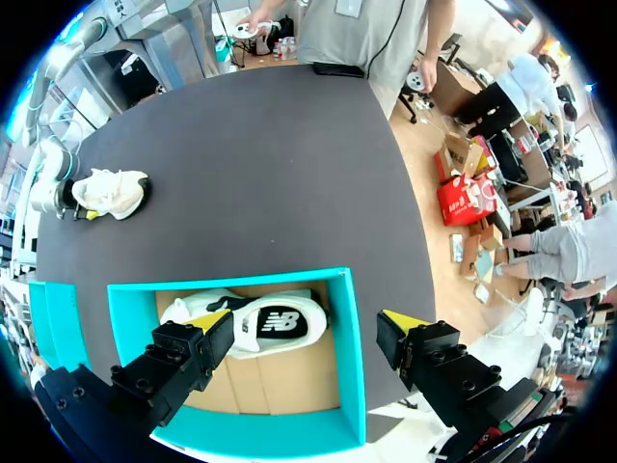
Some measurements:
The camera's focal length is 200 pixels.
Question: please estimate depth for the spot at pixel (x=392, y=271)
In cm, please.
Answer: 38.0 cm.

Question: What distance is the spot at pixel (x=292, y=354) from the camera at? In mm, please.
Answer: 329 mm.

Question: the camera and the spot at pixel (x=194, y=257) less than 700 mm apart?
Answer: Yep.

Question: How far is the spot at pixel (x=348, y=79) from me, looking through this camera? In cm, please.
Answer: 49.5 cm.

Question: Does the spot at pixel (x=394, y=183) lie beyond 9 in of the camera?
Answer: Yep.

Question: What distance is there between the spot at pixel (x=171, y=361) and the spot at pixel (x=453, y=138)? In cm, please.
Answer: 171.6 cm.

